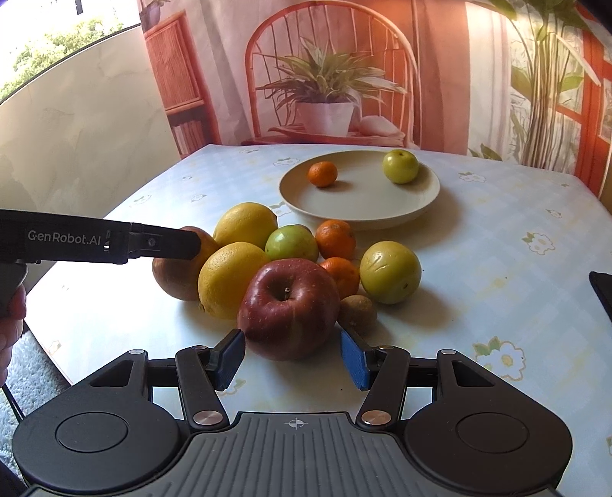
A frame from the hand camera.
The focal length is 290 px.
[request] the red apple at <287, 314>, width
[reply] 48 millimetres
